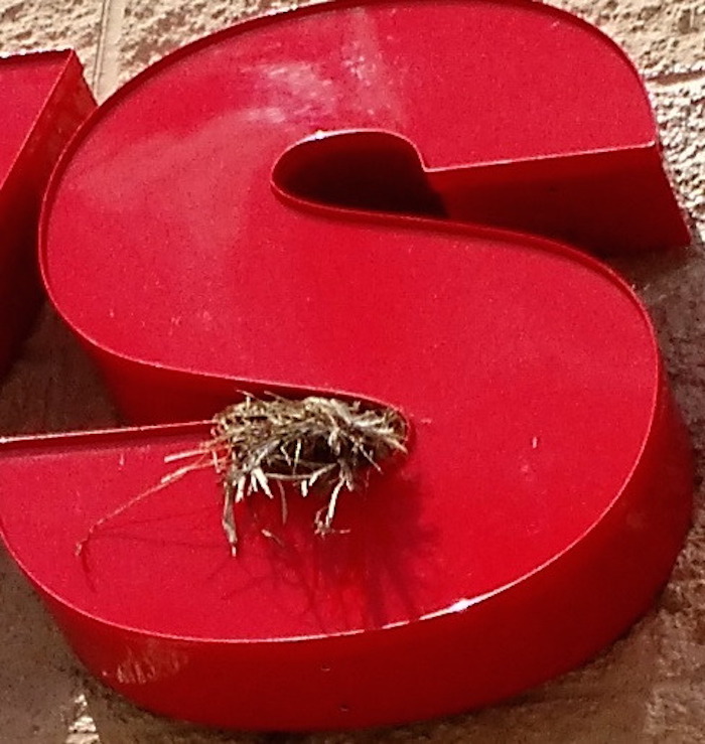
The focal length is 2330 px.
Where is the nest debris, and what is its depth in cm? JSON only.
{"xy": [288, 453], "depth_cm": 134.9}
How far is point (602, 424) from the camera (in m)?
1.33
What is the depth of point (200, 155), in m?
1.51
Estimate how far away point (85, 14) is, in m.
1.76
